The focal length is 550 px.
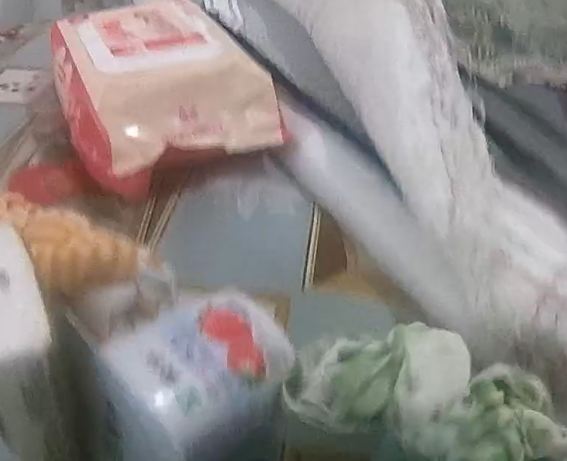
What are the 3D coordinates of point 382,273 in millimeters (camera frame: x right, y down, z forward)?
(49, 21, 272)

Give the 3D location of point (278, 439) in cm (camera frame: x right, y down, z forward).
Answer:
(-0.3, 7.6, 19.4)

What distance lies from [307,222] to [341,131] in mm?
67

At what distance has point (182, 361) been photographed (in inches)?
6.11

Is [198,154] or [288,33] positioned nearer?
[198,154]

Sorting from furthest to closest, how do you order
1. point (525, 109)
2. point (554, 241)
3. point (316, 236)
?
point (525, 109) > point (316, 236) > point (554, 241)

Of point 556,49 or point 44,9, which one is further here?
point 44,9

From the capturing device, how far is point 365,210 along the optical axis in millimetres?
290

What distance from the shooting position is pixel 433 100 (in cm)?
28.3

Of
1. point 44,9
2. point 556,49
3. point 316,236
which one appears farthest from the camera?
point 44,9

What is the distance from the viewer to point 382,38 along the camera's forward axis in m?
0.319

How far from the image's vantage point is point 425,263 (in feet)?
0.829

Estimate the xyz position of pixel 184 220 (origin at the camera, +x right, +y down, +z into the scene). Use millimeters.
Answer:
(-52, -6, 288)

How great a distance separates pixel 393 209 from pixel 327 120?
8.7 centimetres

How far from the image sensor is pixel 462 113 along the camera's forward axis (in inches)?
11.13

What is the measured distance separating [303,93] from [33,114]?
190 millimetres

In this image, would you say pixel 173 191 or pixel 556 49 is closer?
pixel 173 191

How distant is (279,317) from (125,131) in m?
0.129

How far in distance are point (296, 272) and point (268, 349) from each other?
96 millimetres

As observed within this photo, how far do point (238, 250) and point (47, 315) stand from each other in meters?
0.143

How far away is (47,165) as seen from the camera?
1.036ft

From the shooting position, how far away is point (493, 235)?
0.757 feet

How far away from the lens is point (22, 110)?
1.202ft
